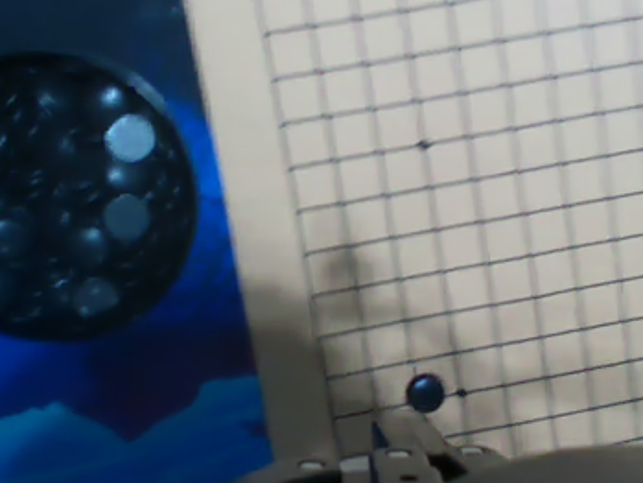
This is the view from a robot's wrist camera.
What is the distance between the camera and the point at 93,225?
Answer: Roughly 36.7 centimetres.
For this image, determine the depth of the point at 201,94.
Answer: Roughly 40.8 centimetres.
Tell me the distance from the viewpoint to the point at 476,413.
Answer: Roughly 45.7 centimetres.
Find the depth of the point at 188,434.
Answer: Roughly 43.1 centimetres.
